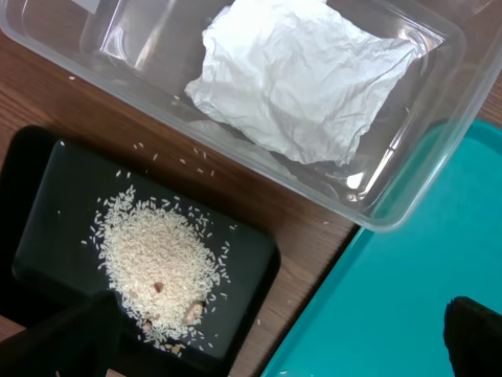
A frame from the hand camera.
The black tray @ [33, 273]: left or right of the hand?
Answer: To bring the tool in line with the black tray, nudge it left.
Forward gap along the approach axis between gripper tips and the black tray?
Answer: The forward offset of the black tray from the gripper's fingertips along the gripper's axis is 216mm.
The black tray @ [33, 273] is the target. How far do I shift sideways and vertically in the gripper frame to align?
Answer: To center the black tray @ [33, 273] on the tool axis, the gripper moves 273mm left and 170mm down.
